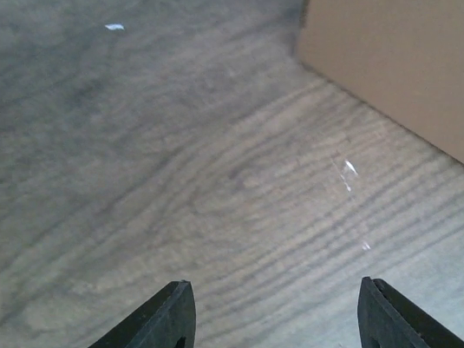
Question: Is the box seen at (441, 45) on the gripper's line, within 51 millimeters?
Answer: No.

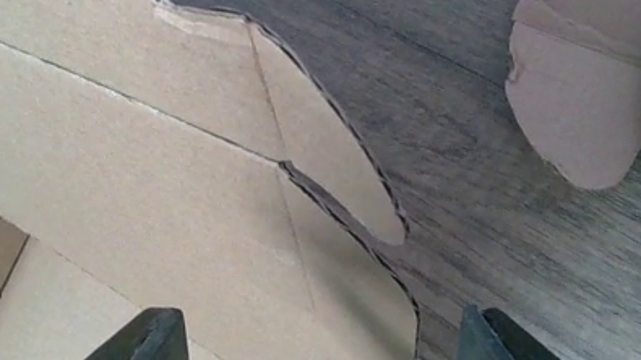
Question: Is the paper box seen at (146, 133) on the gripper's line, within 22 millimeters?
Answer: No.

